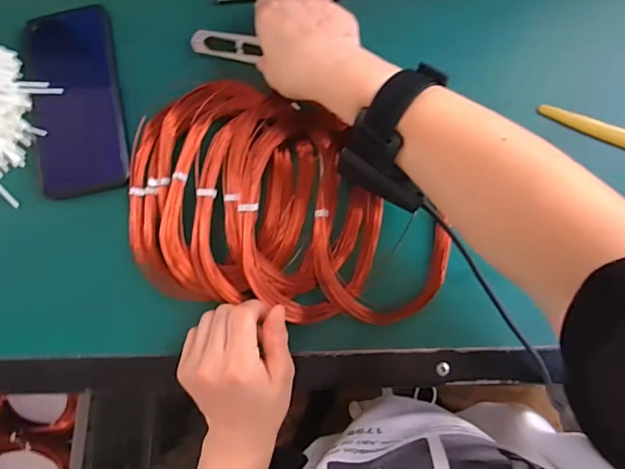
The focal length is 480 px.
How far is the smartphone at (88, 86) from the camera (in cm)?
41.3
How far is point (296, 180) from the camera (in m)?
0.366
